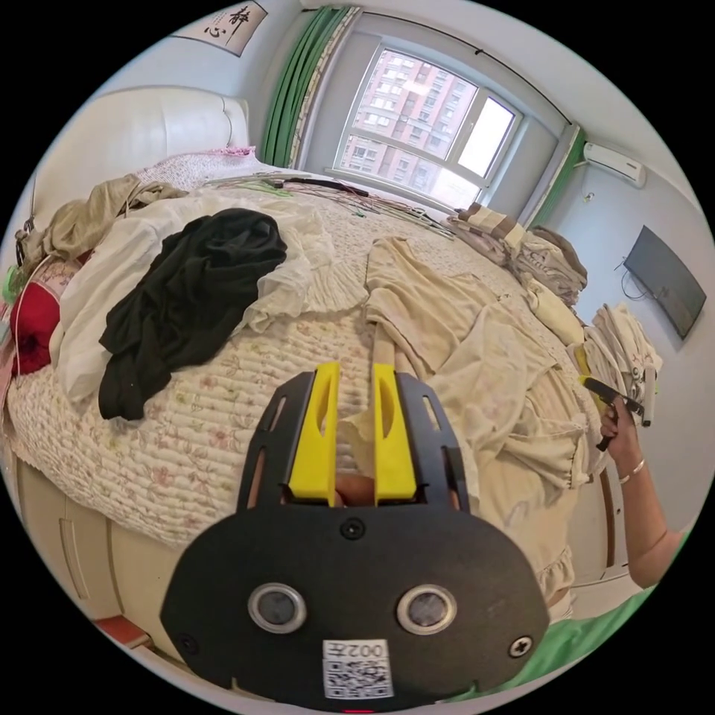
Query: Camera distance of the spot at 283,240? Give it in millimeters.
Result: The camera is 249 mm from the spot at 283,240.
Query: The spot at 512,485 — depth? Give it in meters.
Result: Looks like 0.181 m.
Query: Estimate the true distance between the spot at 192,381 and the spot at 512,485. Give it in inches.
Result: 13.3 in
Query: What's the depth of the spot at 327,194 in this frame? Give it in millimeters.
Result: Depth: 695 mm.
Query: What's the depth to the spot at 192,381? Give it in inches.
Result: It's roughly 5.5 in from the lens.
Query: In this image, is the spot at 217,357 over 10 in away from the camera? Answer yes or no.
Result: No.
